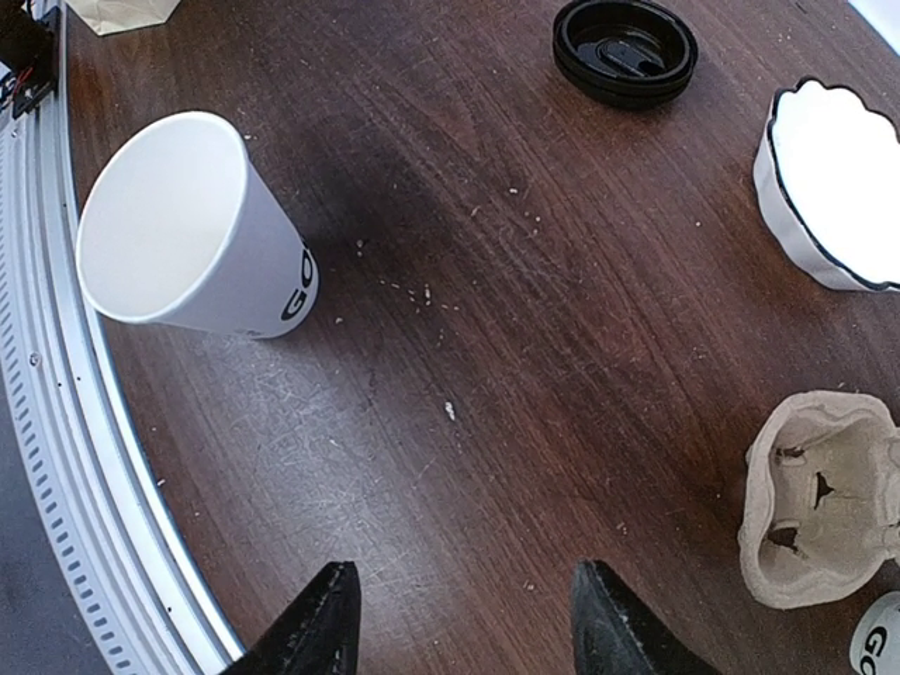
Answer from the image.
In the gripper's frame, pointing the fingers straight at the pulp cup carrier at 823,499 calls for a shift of 21 centimeters to the right and 8 centimeters down.
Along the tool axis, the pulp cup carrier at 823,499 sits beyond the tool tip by 9 centimeters.
